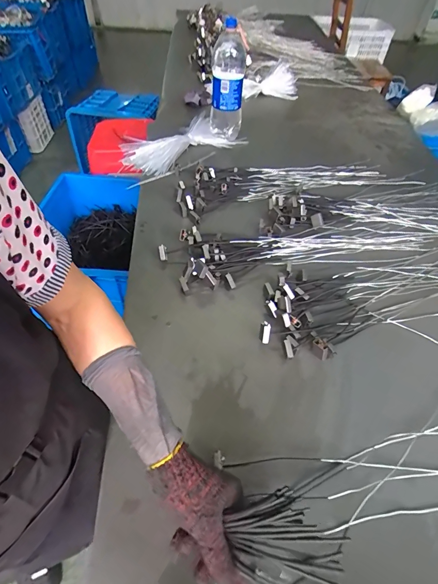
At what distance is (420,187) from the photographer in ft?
3.175

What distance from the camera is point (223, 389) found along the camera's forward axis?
590 millimetres

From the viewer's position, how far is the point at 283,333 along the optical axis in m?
0.630

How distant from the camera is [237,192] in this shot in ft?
3.090

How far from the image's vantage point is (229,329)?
0.659 metres

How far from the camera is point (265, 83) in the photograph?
1516 millimetres

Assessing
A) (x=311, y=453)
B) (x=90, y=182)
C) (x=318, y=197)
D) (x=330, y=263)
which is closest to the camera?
(x=311, y=453)

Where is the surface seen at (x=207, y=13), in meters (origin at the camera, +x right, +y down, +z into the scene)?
(-0.060, -1.437, 1.706)

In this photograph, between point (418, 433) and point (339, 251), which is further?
point (339, 251)

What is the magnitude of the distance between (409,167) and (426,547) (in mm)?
1008

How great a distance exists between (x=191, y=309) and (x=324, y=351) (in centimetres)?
27.4

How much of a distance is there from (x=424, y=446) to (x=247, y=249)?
497 mm

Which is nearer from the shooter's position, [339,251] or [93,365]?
[93,365]

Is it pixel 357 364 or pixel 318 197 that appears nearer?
pixel 357 364

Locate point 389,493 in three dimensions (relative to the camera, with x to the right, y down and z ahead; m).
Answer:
(0.247, 0.291, 0.478)

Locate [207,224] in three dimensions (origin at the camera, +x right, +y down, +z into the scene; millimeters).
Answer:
(-29, -175, 861)

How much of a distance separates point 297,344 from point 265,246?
0.276 metres

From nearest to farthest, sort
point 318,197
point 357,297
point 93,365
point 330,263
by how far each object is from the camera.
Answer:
point 93,365, point 357,297, point 330,263, point 318,197

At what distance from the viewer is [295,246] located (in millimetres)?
798

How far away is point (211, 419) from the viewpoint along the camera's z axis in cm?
55.7

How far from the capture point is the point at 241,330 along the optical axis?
0.658 m

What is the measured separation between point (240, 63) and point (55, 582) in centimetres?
161.2

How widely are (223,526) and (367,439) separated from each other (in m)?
0.286
